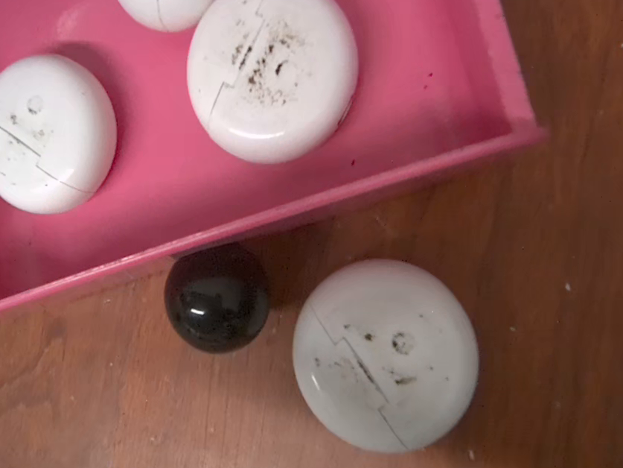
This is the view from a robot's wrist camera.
Q: With the gripper fingers opening to 20 mm, is the white pebble-shaped plastic earphone case at 384,337 too wide to fit between them? True or false?
A: True
Q: Is the black knob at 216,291 on the right-hand or left-hand side of the white pebble-shaped plastic earphone case at 384,337 in this picture?
A: Left
